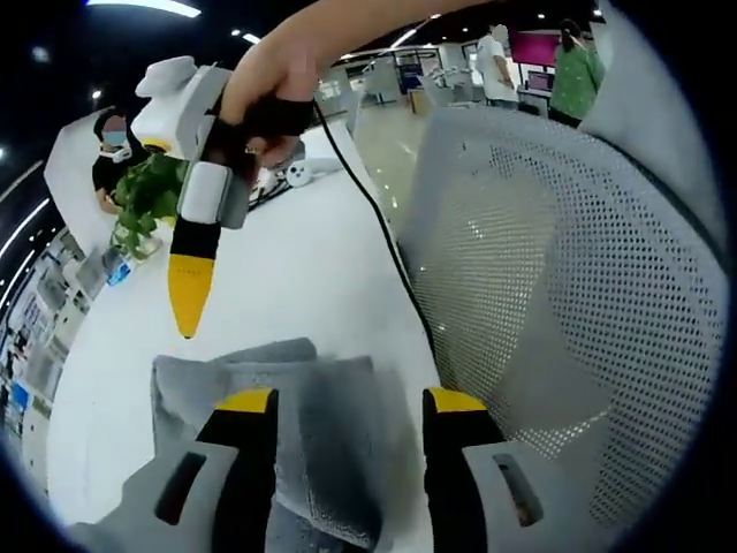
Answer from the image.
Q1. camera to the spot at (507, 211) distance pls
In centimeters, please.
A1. 13.9 centimeters

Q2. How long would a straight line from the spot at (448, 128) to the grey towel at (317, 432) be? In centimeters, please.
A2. 27.7 centimeters

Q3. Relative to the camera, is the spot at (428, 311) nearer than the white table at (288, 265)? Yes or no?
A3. yes

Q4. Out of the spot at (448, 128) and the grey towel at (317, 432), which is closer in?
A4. the grey towel at (317, 432)

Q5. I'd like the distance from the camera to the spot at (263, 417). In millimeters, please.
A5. 77 millimeters

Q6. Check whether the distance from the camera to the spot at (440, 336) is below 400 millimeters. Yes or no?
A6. yes

